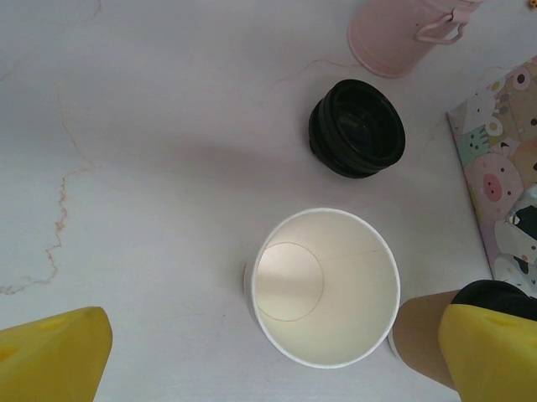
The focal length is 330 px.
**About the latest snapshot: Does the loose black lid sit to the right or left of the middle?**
Right.

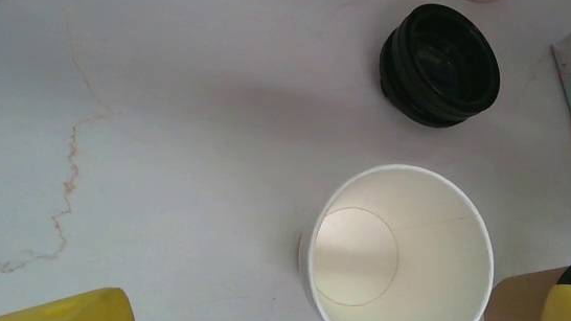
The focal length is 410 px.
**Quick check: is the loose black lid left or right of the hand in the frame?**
Right.

